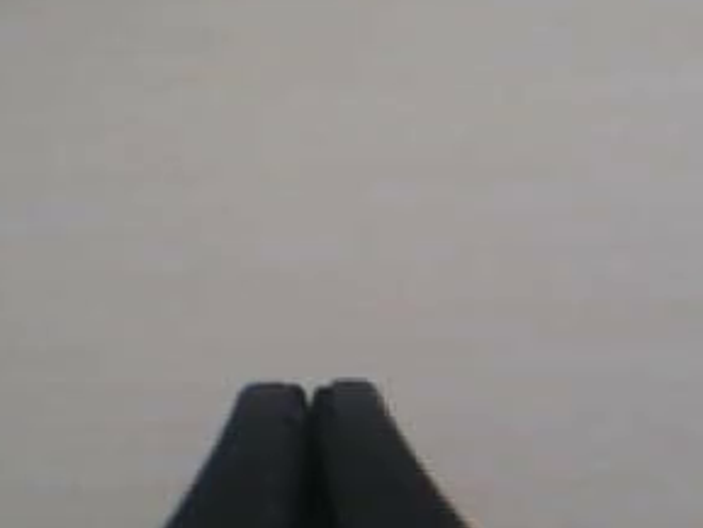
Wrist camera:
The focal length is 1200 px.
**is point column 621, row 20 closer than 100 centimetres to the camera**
yes

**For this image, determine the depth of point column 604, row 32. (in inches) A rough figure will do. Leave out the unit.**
24

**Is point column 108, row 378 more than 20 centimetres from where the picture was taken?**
yes

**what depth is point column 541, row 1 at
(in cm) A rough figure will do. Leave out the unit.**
65

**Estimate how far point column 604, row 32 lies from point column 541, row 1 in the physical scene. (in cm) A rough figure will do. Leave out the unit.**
5

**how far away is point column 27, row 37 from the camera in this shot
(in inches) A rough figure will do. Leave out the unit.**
25

